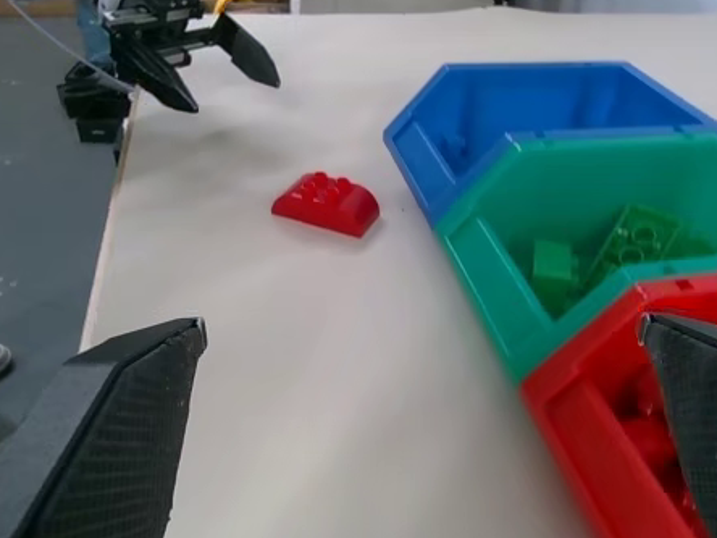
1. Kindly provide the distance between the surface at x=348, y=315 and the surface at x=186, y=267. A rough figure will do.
Around 10 centimetres.
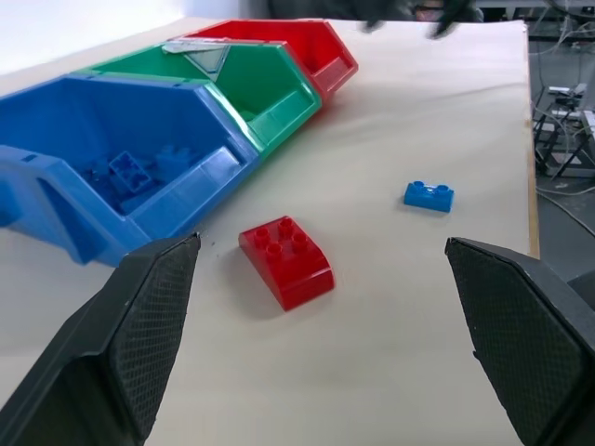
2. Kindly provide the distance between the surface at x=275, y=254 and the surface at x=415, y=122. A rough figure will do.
Around 24 centimetres.
